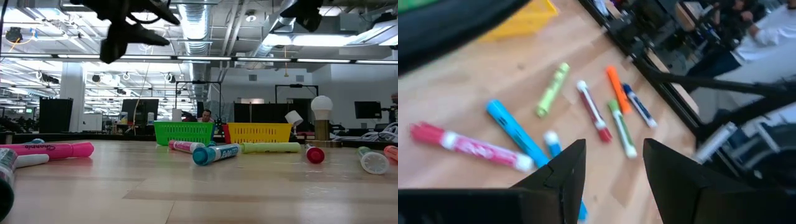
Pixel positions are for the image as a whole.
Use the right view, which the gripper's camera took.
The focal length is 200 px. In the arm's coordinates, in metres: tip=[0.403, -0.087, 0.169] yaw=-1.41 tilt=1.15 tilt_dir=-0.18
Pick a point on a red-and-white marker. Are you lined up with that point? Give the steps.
Red-and-white marker: pixel (469, 146)
Going straight down, the gripper lands at: (511, 213)
Offset right in the image ≈ -0.064 m
Offset up in the image ≈ 0.053 m
Image right, in the arm's axes = (cos(yaw), sin(yaw)) = (cos(-1.41), sin(-1.41)) = (0.160, -0.987)
Image up, in the arm's axes = (-sin(yaw), cos(yaw)) = (0.987, 0.160)
Move = offset right · image right + offset up · image up = -0.064 · (0.160, -0.987) + 0.053 · (0.987, 0.160) = (0.042, 0.072) m
New position = tip + move = (0.403, -0.087) + (0.042, 0.072) = (0.445, -0.015) m
Distance to move = √(0.042² + 0.072²) = 0.083 m
Lined up (within 0.02 m)? 0.083 ≥ 0.02, so no
